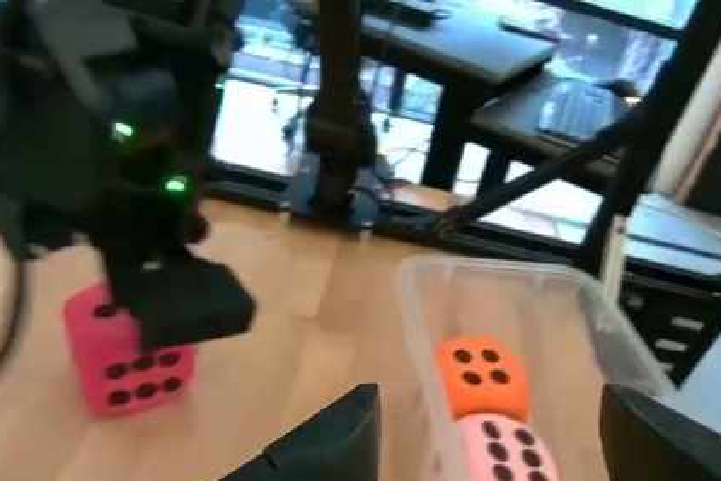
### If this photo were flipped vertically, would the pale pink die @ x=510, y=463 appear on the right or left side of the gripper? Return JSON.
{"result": "right"}

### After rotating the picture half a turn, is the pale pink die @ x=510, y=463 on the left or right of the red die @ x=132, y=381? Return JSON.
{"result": "left"}

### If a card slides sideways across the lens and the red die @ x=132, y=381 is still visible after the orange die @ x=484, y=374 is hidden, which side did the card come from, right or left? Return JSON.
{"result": "right"}

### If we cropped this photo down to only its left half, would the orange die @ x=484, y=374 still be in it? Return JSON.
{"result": "no"}

